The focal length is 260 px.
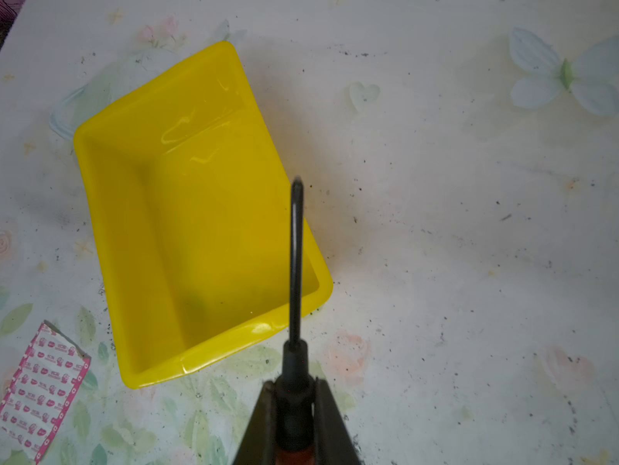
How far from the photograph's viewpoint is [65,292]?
0.981 ft

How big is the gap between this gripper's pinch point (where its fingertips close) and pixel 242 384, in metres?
0.19

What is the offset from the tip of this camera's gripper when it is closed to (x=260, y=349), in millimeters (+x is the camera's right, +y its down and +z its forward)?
(-43, 55, 162)

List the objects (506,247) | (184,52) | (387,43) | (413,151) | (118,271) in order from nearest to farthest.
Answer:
(118,271), (506,247), (413,151), (387,43), (184,52)

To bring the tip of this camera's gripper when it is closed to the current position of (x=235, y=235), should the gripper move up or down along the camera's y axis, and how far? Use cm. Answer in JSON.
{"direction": "up", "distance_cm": 5.1}

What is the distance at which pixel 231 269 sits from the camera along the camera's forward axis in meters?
0.27

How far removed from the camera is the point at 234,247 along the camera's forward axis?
27.5 centimetres

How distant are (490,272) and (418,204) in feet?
0.28

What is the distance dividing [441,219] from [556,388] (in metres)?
0.15

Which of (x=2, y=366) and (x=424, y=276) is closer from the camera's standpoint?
(x=424, y=276)

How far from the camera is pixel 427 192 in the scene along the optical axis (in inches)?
10.38

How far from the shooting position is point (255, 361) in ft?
0.83

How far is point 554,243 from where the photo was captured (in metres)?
0.24

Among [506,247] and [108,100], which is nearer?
[506,247]

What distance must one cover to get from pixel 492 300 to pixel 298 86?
28.6 cm

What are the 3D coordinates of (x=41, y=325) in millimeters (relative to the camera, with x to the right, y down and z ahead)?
(-324, 105, 292)

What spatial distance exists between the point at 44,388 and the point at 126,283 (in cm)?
20.3

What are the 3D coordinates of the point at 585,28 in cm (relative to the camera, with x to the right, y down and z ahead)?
(26.4, -18.3, 27.5)

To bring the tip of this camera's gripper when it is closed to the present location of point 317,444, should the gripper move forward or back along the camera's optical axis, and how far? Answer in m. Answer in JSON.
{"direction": "back", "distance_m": 0.025}

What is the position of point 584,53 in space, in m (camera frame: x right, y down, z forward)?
(0.260, -0.159, 0.270)

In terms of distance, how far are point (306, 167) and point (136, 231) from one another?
0.621 feet

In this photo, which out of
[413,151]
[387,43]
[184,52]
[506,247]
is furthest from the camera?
[184,52]

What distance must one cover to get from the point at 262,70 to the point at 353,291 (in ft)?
0.87

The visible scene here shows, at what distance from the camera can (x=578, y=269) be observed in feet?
0.76

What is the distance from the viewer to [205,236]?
0.927ft

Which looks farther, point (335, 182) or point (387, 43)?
point (387, 43)

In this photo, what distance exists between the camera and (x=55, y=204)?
1.075 feet
